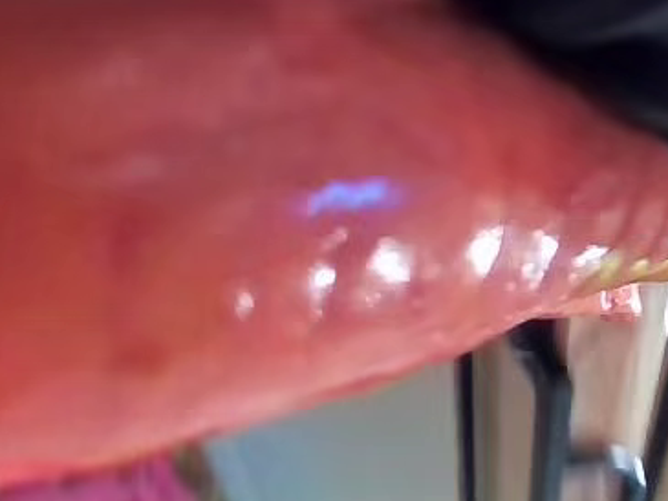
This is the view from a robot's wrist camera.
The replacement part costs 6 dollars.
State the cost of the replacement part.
6 dollars
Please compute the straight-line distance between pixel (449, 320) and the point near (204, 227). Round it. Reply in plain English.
The vector from pixel (449, 320) to the point near (204, 227) has a length of 3 cm.
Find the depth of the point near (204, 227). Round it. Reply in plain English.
The point near (204, 227) has a depth from the camera of 5 cm.
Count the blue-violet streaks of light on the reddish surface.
There is one blue-violet streak.
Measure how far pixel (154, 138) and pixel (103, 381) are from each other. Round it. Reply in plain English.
Pixel (154, 138) and pixel (103, 381) sit about 3 cm from each other.
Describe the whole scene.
A glossy, reddish-pink surface fills most of the view, very close to the camera and out of focus, with a row of white glints along it. A dark shape sits in the top right corner, and below the surface there is a pale grey area, some dark upright shapes and a patch of bright pink at the bottom left.
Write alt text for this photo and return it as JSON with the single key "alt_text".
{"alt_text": "Blurry close-up of a shiny reddish-pink surface with bright white highlights and a small blue-violet streak, with dark upright shapes below it at the right."}
